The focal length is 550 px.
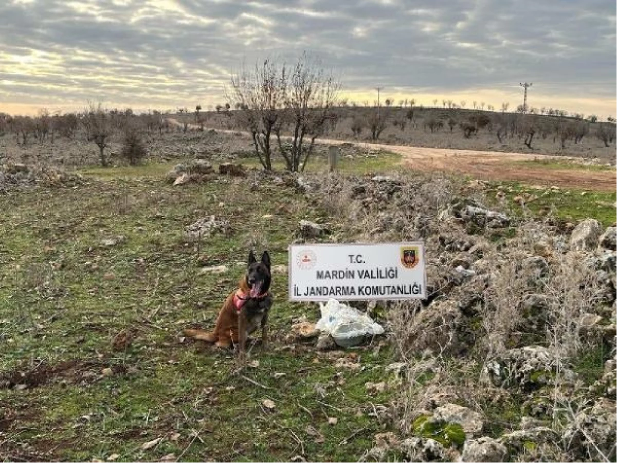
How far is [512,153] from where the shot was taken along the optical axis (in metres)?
30.3

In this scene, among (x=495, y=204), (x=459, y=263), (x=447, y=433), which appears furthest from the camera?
(x=495, y=204)

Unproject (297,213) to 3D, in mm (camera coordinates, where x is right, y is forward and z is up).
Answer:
(-234, 11562, 375)

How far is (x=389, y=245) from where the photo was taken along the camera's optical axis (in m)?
5.64

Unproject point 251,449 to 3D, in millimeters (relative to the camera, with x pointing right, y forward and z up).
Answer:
(-382, 3678, -1468)

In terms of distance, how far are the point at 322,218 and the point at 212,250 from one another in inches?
109

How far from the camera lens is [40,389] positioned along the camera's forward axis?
459 cm

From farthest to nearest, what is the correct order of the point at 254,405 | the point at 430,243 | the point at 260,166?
1. the point at 260,166
2. the point at 430,243
3. the point at 254,405

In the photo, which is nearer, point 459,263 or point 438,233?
point 459,263

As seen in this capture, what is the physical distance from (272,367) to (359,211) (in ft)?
19.0

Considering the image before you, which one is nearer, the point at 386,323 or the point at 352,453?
the point at 352,453

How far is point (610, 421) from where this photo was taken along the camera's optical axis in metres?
3.05

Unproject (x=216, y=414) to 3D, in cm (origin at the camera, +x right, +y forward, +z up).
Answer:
(-69, 412, -138)

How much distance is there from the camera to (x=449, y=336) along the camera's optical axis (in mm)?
4730

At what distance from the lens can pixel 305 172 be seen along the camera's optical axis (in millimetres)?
19734

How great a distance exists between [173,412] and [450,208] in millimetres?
6008

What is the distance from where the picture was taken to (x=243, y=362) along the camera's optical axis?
4746mm

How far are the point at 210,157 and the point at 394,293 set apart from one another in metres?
23.3

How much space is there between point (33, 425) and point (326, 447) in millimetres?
2189

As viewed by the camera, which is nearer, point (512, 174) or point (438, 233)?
point (438, 233)

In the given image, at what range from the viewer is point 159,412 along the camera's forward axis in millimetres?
4184

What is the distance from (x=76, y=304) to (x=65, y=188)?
1114cm

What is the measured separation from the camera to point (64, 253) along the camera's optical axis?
9.05 m
